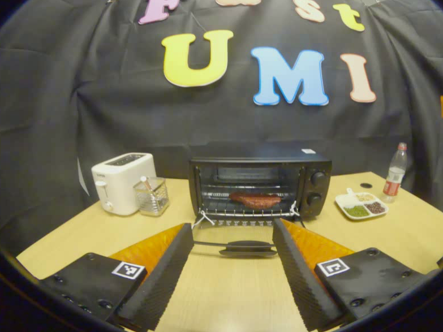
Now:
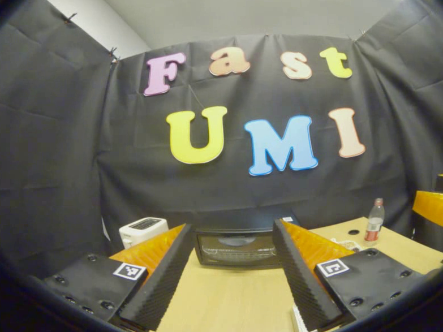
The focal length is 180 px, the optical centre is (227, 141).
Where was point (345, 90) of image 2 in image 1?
[357, 41]
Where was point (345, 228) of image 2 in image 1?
[356, 181]
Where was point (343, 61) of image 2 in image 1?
[356, 17]
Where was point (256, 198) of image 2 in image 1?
[260, 132]
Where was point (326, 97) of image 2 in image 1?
[339, 42]
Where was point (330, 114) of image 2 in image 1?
[342, 57]
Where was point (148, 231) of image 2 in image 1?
[128, 168]
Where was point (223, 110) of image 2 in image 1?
[228, 33]
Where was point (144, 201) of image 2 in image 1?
[126, 134]
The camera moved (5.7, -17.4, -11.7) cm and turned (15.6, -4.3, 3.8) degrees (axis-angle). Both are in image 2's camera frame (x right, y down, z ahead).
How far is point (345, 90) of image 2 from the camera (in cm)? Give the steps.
Same point in image 1: (357, 41)
Lens distortion: too large to triangulate
Estimated depth ≈ 95.3 cm
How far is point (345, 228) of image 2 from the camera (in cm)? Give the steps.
Same point in image 1: (356, 181)
Lens distortion: too large to triangulate
Estimated depth ≈ 66.1 cm
